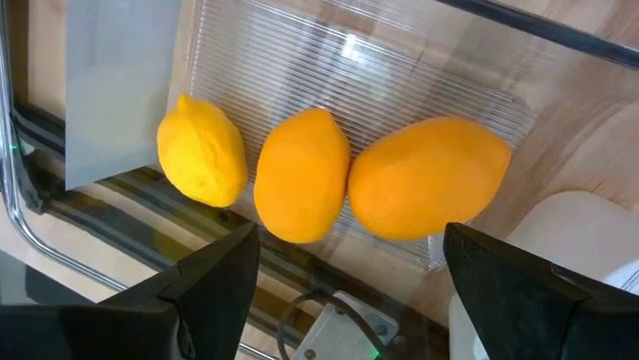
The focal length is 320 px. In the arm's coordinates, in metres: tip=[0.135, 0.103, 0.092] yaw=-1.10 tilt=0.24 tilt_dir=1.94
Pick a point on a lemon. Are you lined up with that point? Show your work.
Lemon: pixel (202, 150)
Spot straight below the gripper: (369, 188)
Offset right in the image ≈ -0.096 m
Offset up in the image ≈ 0.013 m
Image right, in the arm's axes = (cos(yaw), sin(yaw)) = (cos(-1.10), sin(-1.10)) = (0.454, -0.891)
Image up, in the arm's axes = (-sin(yaw), cos(yaw)) = (0.891, 0.454)
Move = offset right × image right + offset up × image up = -0.096 × (0.454, -0.891) + 0.013 × (0.891, 0.454) = (-0.032, 0.091) m
Goal = tip + move = (0.135, 0.103) + (-0.032, 0.091) = (0.103, 0.194) m
Distance to move = √((-0.032)² + 0.091²) = 0.096 m
Lined up (within 0.02 m)? 0.096 ≥ 0.02, so no
